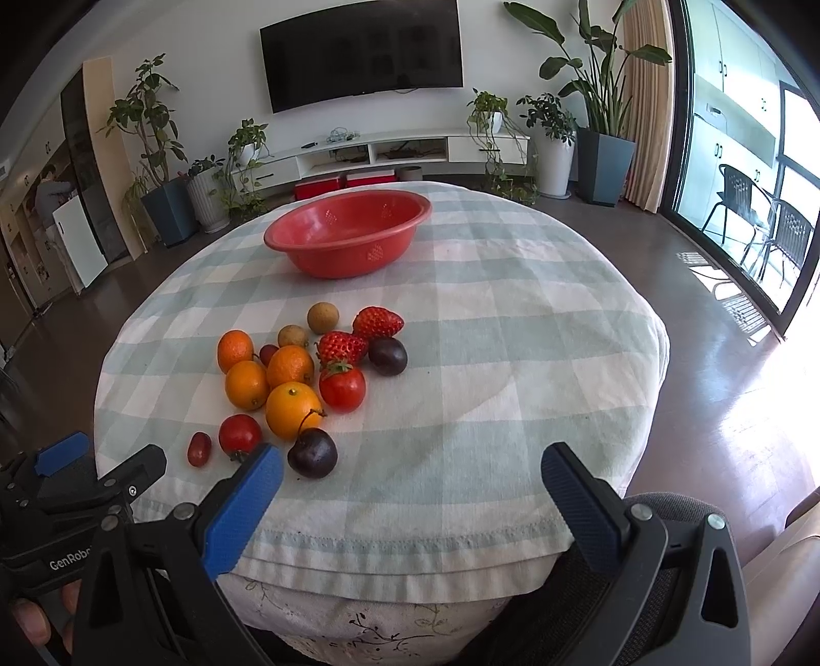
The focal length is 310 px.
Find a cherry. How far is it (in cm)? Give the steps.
Pixel: (312, 452)
Opposite edges: (294, 442), (335, 467)
Span in pixels = √((335 − 294)² + (467 − 442)²) = 48 px
Actual span ≈ 2.8 cm
Distance from the camera = focal length × actual span ÷ span in pixels = 310 × 2.8 ÷ 48 = 18.1 cm
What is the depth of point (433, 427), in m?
0.199
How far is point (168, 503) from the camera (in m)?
0.155
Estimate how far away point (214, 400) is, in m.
0.228
